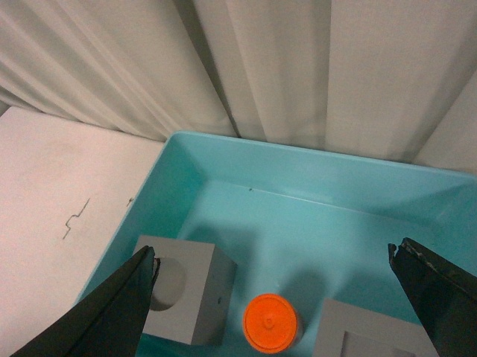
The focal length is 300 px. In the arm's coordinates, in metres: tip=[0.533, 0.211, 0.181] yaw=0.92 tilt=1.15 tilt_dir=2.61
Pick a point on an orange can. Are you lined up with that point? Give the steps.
Orange can: at (272, 325)
Spot straight below the gripper: (301, 331)
Error right in the picture ≈ -0.022 m
Error up in the picture ≈ 0.004 m
Picture right, in the arm's axes = (cos(yaw), sin(yaw)) = (cos(0.92), sin(0.92)) = (0.606, 0.796)
Picture up, in the arm's axes = (-sin(yaw), cos(yaw)) = (-0.796, 0.606)
Move = error right × picture right + error up × picture up = -0.022 × (0.606, 0.796) + 0.004 × (-0.796, 0.606) = (-0.017, -0.015) m
New position = tip + move = (0.533, 0.211) + (-0.017, -0.015) = (0.516, 0.196) m
Distance to move = √((-0.017)² + (-0.015)²) = 0.023 m
Lined up (within 0.02 m)? 0.023 ≥ 0.02, so no
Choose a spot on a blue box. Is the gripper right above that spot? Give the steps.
Blue box: at (307, 219)
Spot straight below the gripper: (301, 331)
Error right in the picture ≈ 0.017 m
Error up in the picture ≈ 0.131 m
Picture right, in the arm's axes = (cos(yaw), sin(yaw)) = (cos(0.92), sin(0.92)) = (0.606, 0.796)
Picture up, in the arm's axes = (-sin(yaw), cos(yaw)) = (-0.796, 0.606)
Move = error right × picture right + error up × picture up = 0.017 × (0.606, 0.796) + 0.131 × (-0.796, 0.606) = (-0.094, 0.093) m
New position = tip + move = (0.533, 0.211) + (-0.094, 0.093) = (0.439, 0.304) m
Distance to move = √((-0.094)² + 0.093²) = 0.132 m
Lined up (within 0.02 m)? 0.132 ≥ 0.02, so no
